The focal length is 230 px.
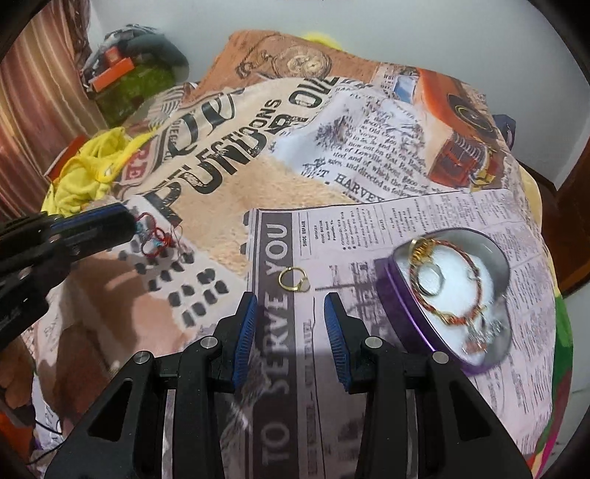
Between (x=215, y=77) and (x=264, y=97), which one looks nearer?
(x=264, y=97)

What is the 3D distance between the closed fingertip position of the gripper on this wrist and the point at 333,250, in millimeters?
56

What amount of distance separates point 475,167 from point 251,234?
0.909 feet

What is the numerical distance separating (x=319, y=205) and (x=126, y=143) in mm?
616

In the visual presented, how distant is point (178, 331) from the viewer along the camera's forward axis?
111 millimetres

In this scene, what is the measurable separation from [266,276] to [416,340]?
0.103m

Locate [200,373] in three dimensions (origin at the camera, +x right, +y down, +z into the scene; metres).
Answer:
(-0.028, 0.042, 0.061)

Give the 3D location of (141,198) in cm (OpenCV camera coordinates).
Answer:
(-11.3, -3.5, 14.8)

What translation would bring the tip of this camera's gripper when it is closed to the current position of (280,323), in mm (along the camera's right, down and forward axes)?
(-6, 13, 4)

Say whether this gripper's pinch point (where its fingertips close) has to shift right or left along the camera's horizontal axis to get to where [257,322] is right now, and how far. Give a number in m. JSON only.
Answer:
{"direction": "left", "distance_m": 0.020}

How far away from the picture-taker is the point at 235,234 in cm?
16.8

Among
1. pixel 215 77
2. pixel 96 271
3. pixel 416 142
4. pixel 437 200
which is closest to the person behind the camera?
pixel 96 271

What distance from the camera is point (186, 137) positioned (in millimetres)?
258

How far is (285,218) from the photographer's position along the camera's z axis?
0.180 metres

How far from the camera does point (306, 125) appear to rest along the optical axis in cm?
21.3

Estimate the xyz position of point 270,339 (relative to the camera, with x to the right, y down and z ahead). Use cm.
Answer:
(-1.0, 5.7, 12.8)

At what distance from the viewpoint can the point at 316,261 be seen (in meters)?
0.159

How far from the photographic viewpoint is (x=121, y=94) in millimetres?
880

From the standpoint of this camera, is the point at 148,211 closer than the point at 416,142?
Yes

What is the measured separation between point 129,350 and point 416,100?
631 mm

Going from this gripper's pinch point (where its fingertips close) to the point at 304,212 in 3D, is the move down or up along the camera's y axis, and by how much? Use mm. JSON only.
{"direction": "up", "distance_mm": 62}

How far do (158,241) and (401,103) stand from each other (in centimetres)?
31.1

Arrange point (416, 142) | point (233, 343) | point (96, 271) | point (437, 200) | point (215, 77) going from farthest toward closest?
1. point (215, 77)
2. point (416, 142)
3. point (437, 200)
4. point (96, 271)
5. point (233, 343)

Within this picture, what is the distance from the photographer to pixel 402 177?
7.72 inches

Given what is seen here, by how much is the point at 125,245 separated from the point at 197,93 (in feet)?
1.564

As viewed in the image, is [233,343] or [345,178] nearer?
[233,343]

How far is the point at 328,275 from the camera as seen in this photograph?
153mm
